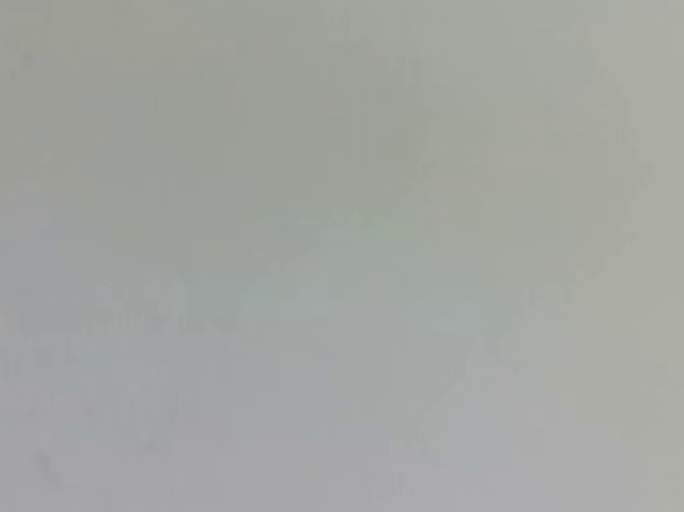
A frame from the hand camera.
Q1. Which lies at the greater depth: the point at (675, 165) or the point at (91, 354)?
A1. point at (675, 165)

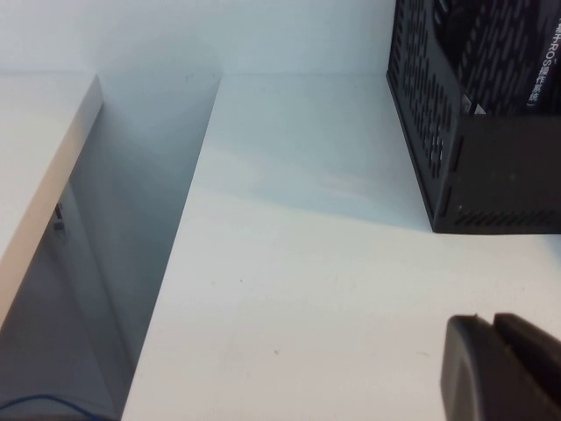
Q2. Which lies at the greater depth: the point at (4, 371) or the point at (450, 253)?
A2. point at (4, 371)

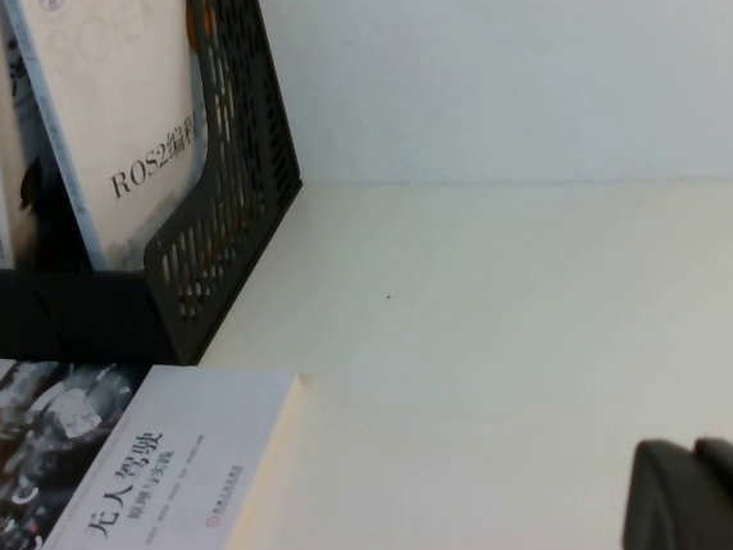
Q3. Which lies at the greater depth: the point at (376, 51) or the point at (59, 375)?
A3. point at (376, 51)

